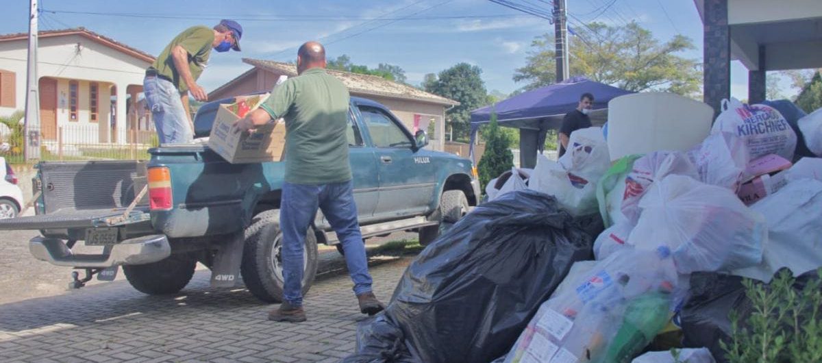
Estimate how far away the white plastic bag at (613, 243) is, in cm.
293.9
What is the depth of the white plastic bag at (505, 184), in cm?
414.1
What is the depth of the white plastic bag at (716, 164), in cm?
292.8
